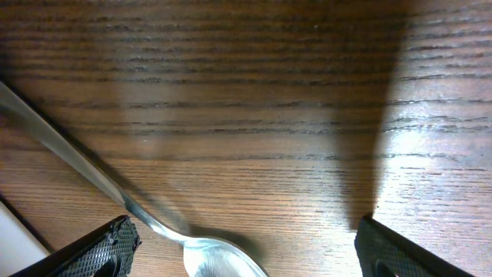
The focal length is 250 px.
Quick one: is the small metal spoon at pixel (216,258) right or left of the gripper in the frame?
A) left
B) right
A
Which horizontal direction in the frame should the gripper slide to get away from the handle at pixel (33,122)?
A) left
B) right
B
For moving the small metal spoon at pixel (216,258) to the handle at pixel (33,122), state the direction in the image: up or down.
A) up
B) down
A
